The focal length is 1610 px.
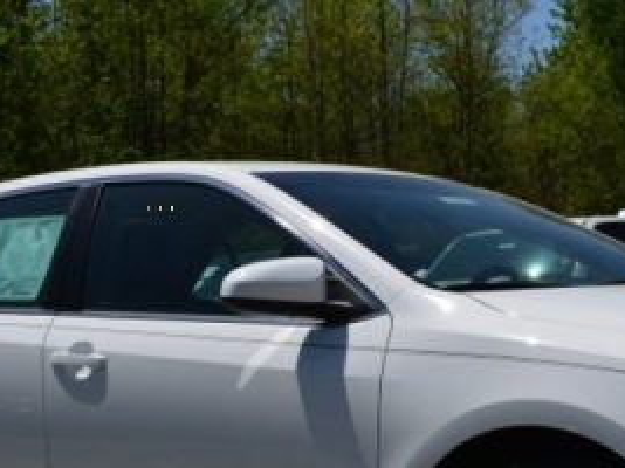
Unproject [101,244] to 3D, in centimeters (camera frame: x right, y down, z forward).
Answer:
(-67, 4, 521)

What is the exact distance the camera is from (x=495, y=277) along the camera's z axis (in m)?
4.58

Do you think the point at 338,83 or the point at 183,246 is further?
the point at 338,83

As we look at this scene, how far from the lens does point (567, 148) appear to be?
1736 inches

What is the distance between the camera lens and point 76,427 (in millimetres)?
4896

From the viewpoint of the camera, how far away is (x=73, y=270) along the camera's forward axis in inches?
206

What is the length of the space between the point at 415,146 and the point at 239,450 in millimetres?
35108

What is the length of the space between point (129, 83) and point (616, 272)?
29.9 m

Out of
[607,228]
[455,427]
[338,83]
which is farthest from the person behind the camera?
[338,83]

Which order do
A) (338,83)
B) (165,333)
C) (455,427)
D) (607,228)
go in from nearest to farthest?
(455,427)
(165,333)
(607,228)
(338,83)

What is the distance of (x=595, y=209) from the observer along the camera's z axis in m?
45.0

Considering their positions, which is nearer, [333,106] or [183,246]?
[183,246]

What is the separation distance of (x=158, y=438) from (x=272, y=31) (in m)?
34.0

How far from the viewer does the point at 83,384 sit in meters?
4.90

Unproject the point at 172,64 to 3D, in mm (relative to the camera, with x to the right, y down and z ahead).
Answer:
(-2921, -3541, 34096)

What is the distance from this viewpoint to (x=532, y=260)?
478cm

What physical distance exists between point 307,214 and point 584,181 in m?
40.7

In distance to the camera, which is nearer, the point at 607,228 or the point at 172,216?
the point at 172,216

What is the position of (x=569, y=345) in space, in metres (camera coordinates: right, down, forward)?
(0.63, 0.27, 3.92)

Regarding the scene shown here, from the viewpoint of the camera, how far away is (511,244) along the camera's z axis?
487 cm

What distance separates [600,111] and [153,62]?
15905mm

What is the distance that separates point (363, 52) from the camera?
38846 mm

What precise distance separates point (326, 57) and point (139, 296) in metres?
34.2
